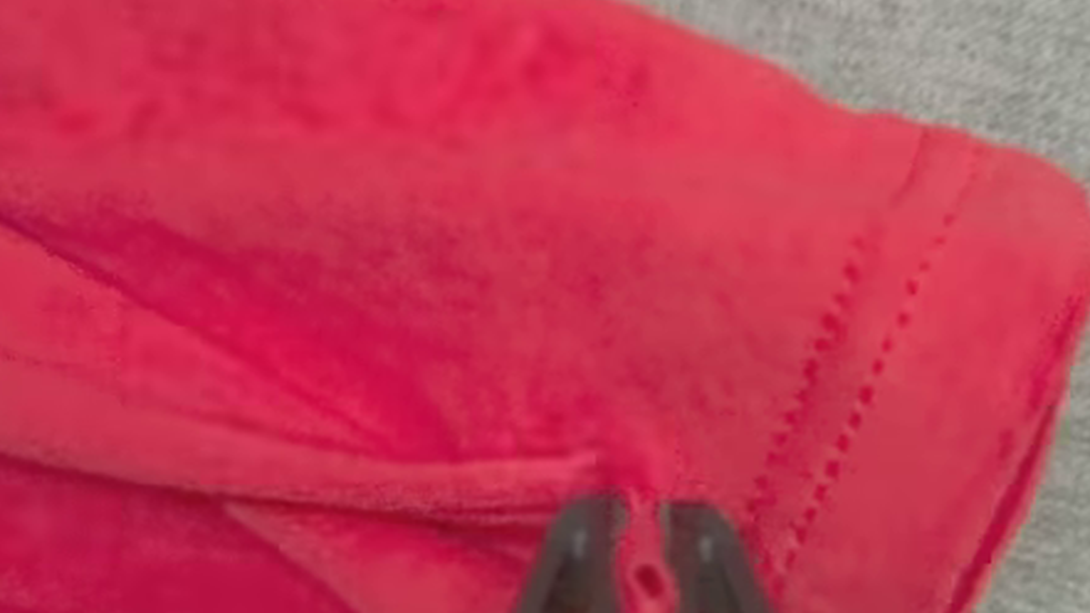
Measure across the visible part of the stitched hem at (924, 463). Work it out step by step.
Real size: about 1.9 cm
Opposite edges: (837, 424), (1023, 509)
Size in pixels = sqrt((1023 - 837)^2 + (509 - 424)^2) = 205 px
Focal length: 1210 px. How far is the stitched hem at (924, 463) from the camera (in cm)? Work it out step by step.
Distance = focal length * real size / size in pixels = 1210 * 1.9 / 205 = 11.2 cm
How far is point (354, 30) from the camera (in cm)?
12.2
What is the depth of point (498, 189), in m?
0.11
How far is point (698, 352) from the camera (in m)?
0.11
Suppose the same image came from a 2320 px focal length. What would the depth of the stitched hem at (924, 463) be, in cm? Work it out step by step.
Distance = focal length * real size / size in pixels = 2320 * 1.9 / 205 = 21.5 cm
